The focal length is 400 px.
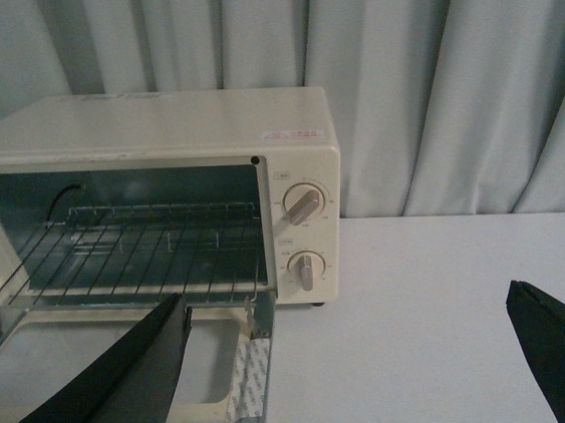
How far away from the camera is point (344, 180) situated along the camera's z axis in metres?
0.573

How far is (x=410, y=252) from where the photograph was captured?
537mm

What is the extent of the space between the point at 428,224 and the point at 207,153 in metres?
0.385

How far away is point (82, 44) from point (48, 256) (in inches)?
9.98

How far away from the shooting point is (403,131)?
1.744ft

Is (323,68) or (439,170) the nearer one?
(323,68)

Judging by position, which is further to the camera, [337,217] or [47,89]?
[47,89]

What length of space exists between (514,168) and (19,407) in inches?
25.39

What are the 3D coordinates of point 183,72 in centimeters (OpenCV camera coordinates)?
(-12.1, -17.0, 49.0)

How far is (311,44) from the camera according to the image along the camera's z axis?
465mm

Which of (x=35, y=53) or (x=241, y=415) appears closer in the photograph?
(x=241, y=415)

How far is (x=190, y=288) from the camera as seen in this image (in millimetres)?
417

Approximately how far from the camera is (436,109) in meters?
0.497

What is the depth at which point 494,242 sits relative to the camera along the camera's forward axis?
54.5cm

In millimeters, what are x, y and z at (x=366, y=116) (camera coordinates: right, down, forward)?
(110, -124, 515)

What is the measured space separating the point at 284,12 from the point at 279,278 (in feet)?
0.980

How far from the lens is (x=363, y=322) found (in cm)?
43.6

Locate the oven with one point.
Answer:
[179, 142]
